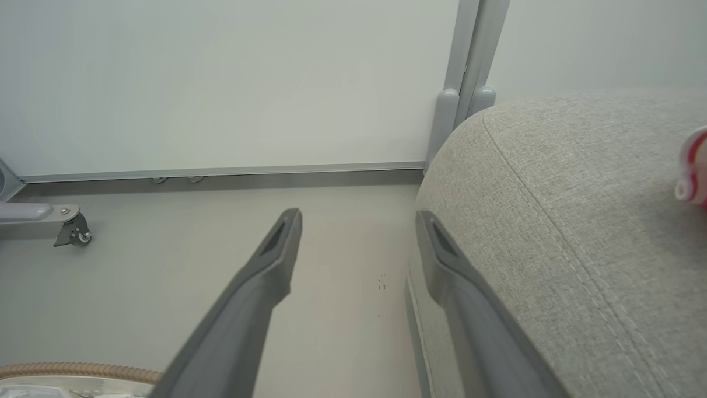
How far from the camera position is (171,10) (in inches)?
15.99

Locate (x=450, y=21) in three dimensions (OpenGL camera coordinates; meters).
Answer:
(0.152, 0.277, -0.437)

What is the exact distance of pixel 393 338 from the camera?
0.431 m

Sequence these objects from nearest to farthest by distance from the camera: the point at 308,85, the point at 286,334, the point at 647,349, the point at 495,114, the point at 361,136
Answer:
the point at 647,349 < the point at 495,114 < the point at 286,334 < the point at 308,85 < the point at 361,136

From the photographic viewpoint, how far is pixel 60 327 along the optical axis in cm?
44.0

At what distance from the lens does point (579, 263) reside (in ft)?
0.478

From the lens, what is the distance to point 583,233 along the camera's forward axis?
0.500 ft

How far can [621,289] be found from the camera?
0.129 m

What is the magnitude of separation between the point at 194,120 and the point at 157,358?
15.88 inches

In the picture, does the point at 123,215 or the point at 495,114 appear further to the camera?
the point at 123,215

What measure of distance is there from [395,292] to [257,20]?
0.486 m

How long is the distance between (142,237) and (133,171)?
0.150m

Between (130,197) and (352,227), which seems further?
(130,197)

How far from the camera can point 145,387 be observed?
10.84 inches

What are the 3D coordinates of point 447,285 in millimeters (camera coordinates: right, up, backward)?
(26, -24, -79)

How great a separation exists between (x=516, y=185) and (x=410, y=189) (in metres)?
0.472

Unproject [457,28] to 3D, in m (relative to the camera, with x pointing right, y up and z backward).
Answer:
(0.165, 0.271, -0.446)

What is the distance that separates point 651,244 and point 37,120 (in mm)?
863

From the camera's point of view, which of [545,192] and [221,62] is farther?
[221,62]

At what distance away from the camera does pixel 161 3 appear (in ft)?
1.311

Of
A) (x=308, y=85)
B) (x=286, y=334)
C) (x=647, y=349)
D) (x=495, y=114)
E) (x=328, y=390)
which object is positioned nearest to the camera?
(x=647, y=349)

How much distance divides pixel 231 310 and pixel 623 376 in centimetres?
15.4

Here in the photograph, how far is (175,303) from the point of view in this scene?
47.1 centimetres
